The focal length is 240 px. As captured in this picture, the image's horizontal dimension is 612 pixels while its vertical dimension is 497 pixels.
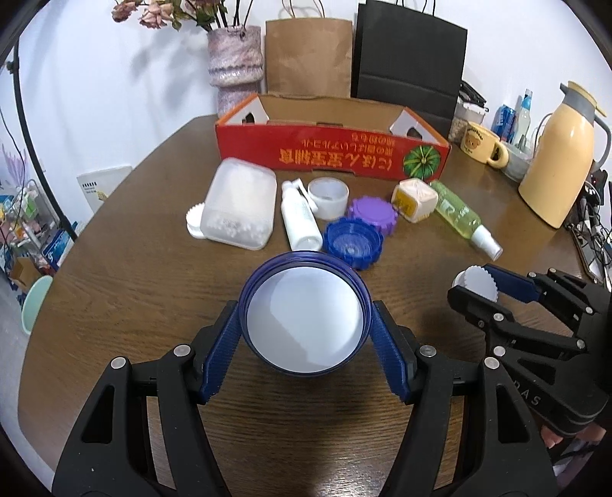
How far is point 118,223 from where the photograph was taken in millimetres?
237

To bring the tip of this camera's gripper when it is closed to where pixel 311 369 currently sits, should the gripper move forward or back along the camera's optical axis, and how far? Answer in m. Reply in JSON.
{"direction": "back", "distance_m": 0.029}

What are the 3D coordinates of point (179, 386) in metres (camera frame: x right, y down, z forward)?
(-0.037, 0.042, 0.053)

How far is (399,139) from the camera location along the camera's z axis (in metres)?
0.265

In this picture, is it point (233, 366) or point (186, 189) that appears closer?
point (233, 366)

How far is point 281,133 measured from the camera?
10.81 inches

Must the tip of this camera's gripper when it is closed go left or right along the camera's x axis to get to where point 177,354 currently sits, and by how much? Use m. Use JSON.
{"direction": "left", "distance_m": 0.044}

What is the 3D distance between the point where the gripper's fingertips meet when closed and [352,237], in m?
0.096

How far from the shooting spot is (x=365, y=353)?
15.1 centimetres

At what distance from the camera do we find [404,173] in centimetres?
30.2

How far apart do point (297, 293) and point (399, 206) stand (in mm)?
189

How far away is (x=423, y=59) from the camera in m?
0.350

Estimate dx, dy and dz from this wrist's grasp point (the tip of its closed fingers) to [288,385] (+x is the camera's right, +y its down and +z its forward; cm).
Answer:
(-1.0, 5.9, 0.4)

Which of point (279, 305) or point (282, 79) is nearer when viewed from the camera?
point (279, 305)

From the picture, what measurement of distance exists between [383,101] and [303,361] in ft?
1.742

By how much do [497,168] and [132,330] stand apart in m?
0.701

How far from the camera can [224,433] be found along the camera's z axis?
0.107 metres

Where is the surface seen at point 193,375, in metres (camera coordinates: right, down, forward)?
(-0.037, 0.044, 0.063)

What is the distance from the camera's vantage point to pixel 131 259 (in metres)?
0.199

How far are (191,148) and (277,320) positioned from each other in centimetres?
39.6

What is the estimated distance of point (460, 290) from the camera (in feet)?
0.430

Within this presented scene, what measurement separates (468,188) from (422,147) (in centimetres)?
13.9

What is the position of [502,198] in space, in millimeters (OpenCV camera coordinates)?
(372, -83, 319)

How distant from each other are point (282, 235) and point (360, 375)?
0.145 m

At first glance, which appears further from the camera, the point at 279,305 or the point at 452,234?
the point at 452,234

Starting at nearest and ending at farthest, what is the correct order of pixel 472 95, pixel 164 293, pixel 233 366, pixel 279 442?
pixel 279 442, pixel 233 366, pixel 164 293, pixel 472 95

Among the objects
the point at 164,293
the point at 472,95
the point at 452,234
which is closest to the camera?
the point at 164,293
